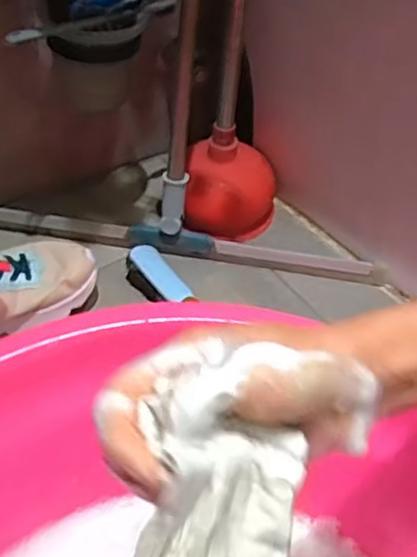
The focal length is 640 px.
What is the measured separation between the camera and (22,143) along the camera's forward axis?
75.6 centimetres

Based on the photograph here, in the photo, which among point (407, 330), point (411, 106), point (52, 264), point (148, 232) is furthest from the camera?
point (148, 232)

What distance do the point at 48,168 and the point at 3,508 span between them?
1.382 ft

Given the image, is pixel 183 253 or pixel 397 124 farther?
pixel 183 253

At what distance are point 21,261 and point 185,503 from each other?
0.45 meters

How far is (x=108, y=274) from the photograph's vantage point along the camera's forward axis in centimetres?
75.4

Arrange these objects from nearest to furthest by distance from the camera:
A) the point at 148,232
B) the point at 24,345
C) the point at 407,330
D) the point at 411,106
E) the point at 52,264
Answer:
the point at 407,330
the point at 24,345
the point at 411,106
the point at 52,264
the point at 148,232

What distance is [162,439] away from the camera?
284 millimetres

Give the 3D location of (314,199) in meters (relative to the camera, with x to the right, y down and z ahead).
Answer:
(0.131, -0.099, 0.778)

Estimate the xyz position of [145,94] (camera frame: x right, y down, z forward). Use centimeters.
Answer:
(-8.6, -25.3, 85.3)

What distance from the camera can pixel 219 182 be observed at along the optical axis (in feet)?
2.48

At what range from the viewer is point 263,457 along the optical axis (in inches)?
11.93

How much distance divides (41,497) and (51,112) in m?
0.43

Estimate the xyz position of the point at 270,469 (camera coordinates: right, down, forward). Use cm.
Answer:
(2.9, 8.2, 30.0)

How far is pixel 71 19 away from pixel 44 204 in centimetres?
25.5

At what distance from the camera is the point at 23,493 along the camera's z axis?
505 mm

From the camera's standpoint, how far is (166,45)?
78.6 centimetres

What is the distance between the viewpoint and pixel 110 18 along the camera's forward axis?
61.6cm

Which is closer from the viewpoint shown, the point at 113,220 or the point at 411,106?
the point at 411,106

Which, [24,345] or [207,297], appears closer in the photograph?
[24,345]

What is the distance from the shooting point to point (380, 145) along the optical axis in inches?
26.49

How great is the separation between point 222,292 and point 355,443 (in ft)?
1.43

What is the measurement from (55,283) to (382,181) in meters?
0.36
